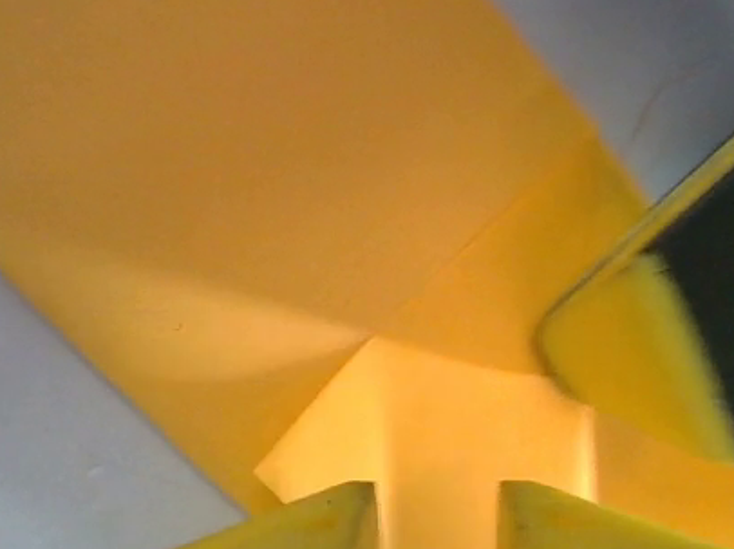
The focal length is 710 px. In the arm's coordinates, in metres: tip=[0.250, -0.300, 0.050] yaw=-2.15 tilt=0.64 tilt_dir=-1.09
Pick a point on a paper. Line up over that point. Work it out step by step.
Paper: at (208, 91)
Spot straight below the gripper: (369, 469)
Error right in the image ≈ -0.029 m
Error up in the image ≈ 0.066 m
Image right, in the arm's axes = (cos(yaw), sin(yaw)) = (cos(-2.15), sin(-2.15)) = (-0.547, -0.837)
Image up, in the arm's axes = (-sin(yaw), cos(yaw)) = (0.837, -0.547)
Move = error right × image right + error up × image up = -0.029 × (-0.547, -0.837) + 0.066 × (0.837, -0.547) = (0.071, -0.012) m
Goal = tip + move = (0.250, -0.300) + (0.071, -0.012) = (0.321, -0.312) m
Length of the move = √(0.071² + (-0.012)²) = 0.072 m
Lined up to begin with (within 0.02 m)? 0.072 ≥ 0.02, so no
